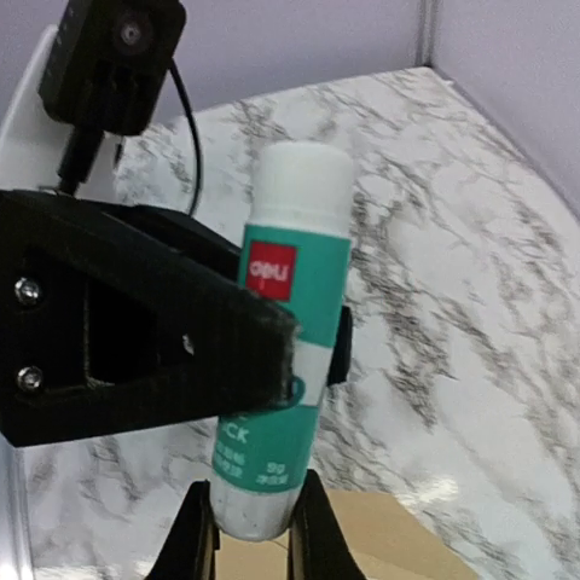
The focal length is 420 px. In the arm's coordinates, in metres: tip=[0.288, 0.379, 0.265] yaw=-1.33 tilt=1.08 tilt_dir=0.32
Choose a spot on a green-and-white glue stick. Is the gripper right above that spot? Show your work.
Green-and-white glue stick: at (295, 259)
Spot straight below the gripper: (240, 499)
Error right in the picture ~ 0.018 m
Error up in the picture ~ 0.030 m
Picture right, in the arm's axes = (cos(yaw), sin(yaw)) = (cos(-1.33), sin(-1.33)) = (0.238, -0.971)
Picture up, in the arm's axes = (-sin(yaw), cos(yaw)) = (0.971, 0.238)
Move = error right * picture right + error up * picture up = 0.018 * (0.238, -0.971) + 0.030 * (0.971, 0.238) = (0.033, -0.010) m
New position = tip + move = (0.288, 0.379) + (0.033, -0.010) = (0.321, 0.369) m
Distance to move = sqrt(0.033**2 + (-0.010)**2) = 0.034 m
Lined up (within 0.02 m)? 0.034 >= 0.02, so no
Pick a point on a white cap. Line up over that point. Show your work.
White cap: at (302, 181)
Spot straight below the gripper: (240, 499)
Error right in the picture ~ 0.021 m
Error up in the picture ~ 0.042 m
Picture right, in the arm's axes = (cos(yaw), sin(yaw)) = (cos(-1.33), sin(-1.33)) = (0.238, -0.971)
Picture up, in the arm's axes = (-sin(yaw), cos(yaw)) = (0.971, 0.238)
Move = error right * picture right + error up * picture up = 0.021 * (0.238, -0.971) + 0.042 * (0.971, 0.238) = (0.046, -0.010) m
New position = tip + move = (0.288, 0.379) + (0.046, -0.010) = (0.334, 0.369) m
Distance to move = sqrt(0.046**2 + (-0.010)**2) = 0.047 m
Lined up already (within 0.02 m)? 0.047 >= 0.02, so no
